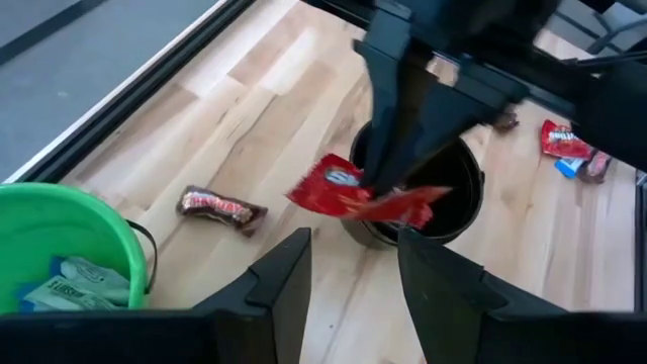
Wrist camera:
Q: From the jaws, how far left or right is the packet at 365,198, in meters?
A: Right by 0.010 m
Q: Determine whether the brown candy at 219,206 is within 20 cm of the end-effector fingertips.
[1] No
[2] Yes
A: 1
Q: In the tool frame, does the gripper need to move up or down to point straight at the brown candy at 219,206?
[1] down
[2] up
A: 1
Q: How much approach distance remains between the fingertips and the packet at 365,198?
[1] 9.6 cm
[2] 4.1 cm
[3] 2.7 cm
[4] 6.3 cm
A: 4
